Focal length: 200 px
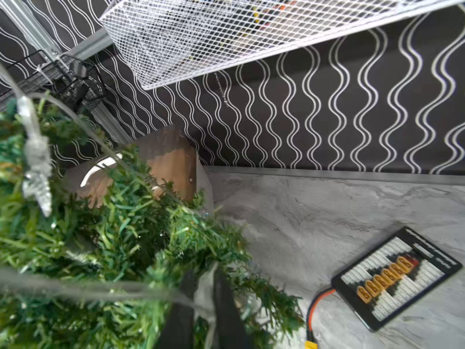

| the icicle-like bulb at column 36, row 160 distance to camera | 7.7 cm |
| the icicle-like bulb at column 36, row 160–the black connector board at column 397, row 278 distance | 41.2 cm |
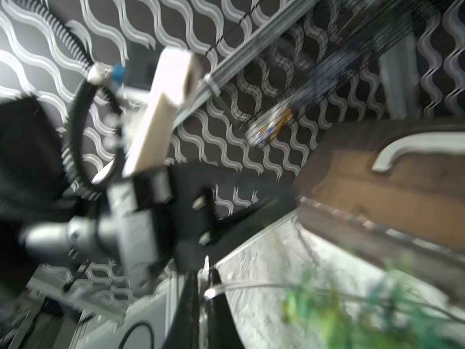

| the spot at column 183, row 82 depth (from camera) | 12.6 cm |
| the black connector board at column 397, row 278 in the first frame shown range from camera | 30.5 cm |
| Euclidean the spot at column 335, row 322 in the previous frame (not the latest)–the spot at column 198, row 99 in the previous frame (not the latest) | 47.4 cm |
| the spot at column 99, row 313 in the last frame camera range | 58.6 cm |
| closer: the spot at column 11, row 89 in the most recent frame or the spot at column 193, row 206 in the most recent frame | the spot at column 193, row 206 in the most recent frame |
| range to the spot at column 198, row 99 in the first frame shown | 47.8 cm |
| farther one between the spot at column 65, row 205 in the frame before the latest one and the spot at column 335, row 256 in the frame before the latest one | the spot at column 335, row 256 in the frame before the latest one |
